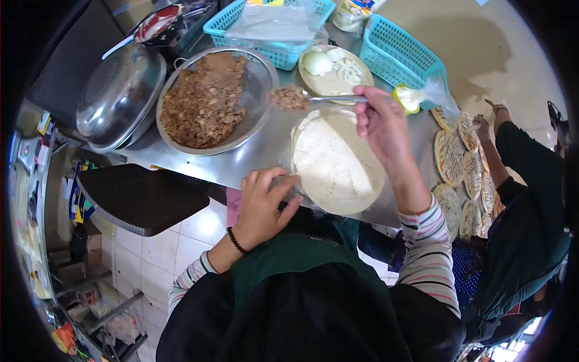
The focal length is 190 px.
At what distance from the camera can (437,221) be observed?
244 mm

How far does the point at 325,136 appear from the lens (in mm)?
320

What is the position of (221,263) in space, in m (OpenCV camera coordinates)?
(-0.118, 0.123, 0.274)

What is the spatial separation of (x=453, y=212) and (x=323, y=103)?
1.792 feet

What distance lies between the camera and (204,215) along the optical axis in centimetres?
98.5

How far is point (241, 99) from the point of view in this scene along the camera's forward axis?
0.298 m

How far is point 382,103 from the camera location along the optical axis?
205 millimetres

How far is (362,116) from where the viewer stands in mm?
228

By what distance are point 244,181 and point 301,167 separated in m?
0.098

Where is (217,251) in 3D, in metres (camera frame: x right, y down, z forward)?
(-0.130, 0.108, 0.289)

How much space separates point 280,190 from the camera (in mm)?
272

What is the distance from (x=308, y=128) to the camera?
0.317 meters

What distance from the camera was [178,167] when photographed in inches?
13.16

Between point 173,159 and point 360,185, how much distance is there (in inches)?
15.07

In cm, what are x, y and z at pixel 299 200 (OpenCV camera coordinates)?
(1.1, 1.9, 29.8)
